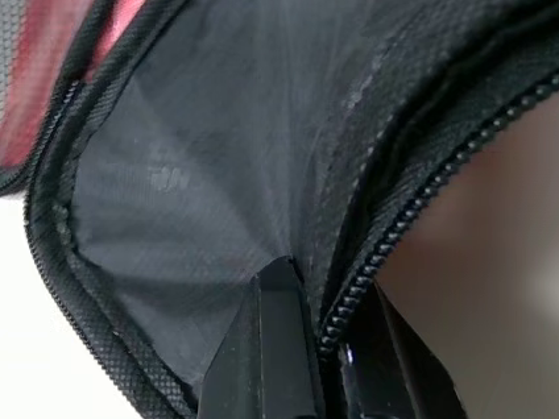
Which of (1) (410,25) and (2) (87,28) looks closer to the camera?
(1) (410,25)

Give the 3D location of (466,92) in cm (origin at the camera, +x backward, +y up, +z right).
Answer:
(-6.2, 1.4, 2.2)

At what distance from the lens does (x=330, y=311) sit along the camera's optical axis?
70 mm

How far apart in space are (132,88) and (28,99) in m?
0.039

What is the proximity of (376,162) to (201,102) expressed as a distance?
0.078m

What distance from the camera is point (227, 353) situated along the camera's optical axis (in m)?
0.068

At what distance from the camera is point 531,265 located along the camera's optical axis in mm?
97

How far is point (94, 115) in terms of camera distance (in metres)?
0.143

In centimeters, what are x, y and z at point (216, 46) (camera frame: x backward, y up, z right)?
(-13.6, 4.2, -1.6)

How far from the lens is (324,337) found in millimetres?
70

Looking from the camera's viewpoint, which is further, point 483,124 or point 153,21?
point 153,21

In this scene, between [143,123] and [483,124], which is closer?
[483,124]

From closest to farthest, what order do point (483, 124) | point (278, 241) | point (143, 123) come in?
1. point (483, 124)
2. point (278, 241)
3. point (143, 123)

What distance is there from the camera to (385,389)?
0.063 metres

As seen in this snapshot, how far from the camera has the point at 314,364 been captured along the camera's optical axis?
6.6 cm

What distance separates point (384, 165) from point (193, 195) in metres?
0.067

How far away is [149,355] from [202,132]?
0.180 feet

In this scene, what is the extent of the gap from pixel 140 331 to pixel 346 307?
0.060 m

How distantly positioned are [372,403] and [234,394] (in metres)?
0.017

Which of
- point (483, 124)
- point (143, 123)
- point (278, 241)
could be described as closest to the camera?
point (483, 124)

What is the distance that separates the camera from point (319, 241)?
0.246 feet

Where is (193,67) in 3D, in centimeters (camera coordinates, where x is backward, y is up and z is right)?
(-13.8, 3.7, -2.3)

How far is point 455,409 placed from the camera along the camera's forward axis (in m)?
0.062
